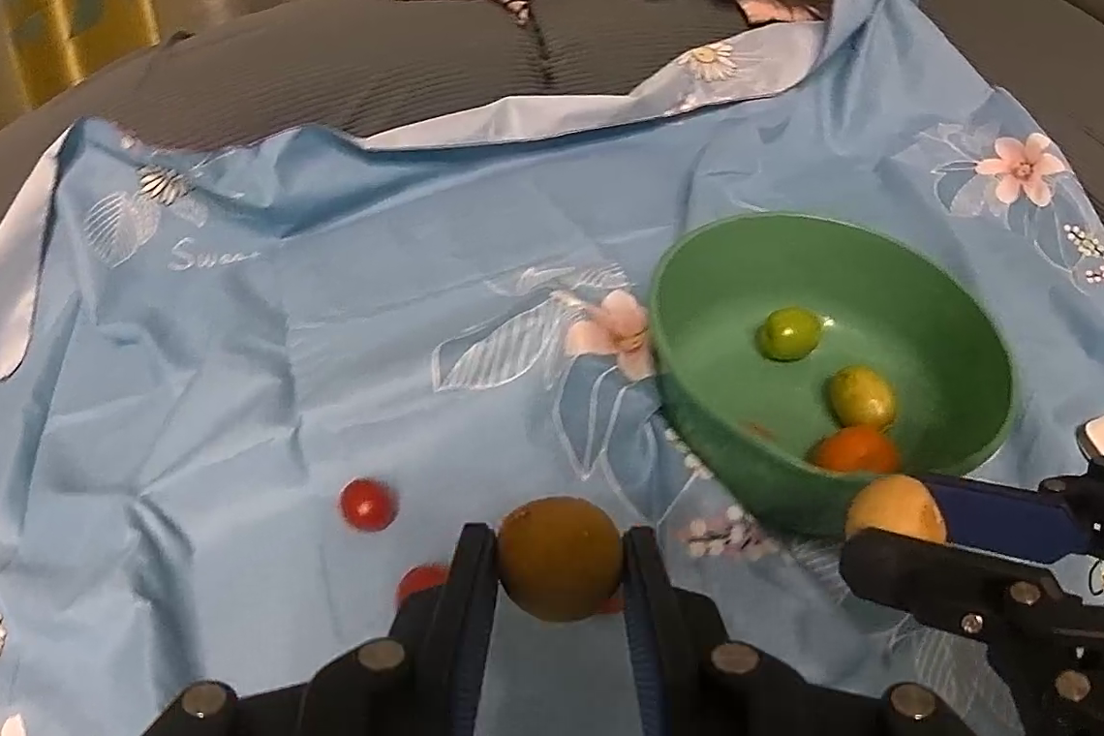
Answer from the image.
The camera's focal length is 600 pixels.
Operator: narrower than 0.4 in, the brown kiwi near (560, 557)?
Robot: Nope.
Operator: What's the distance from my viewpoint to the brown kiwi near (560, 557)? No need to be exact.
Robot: 0.11 m.
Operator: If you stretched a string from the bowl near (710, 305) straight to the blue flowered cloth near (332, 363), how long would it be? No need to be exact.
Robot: 0.24 m.
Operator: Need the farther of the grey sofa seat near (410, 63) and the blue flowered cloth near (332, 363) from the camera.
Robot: The grey sofa seat.
